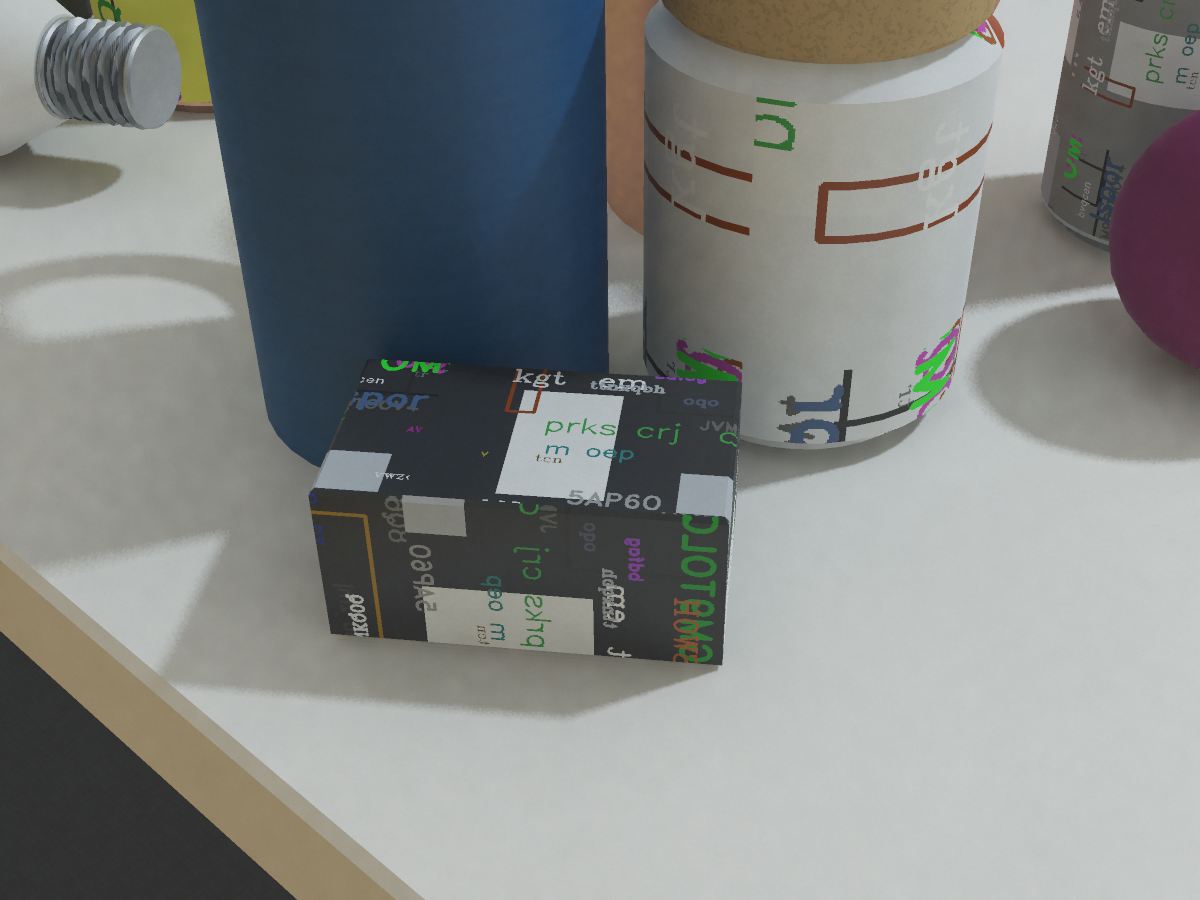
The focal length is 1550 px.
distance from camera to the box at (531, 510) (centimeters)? 24.3 centimetres.
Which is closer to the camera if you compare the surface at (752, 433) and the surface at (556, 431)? The surface at (556, 431).
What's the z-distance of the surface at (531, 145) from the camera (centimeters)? 26.4 centimetres.
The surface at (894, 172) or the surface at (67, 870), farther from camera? The surface at (67, 870).
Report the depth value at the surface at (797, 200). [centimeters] 26.7 centimetres.
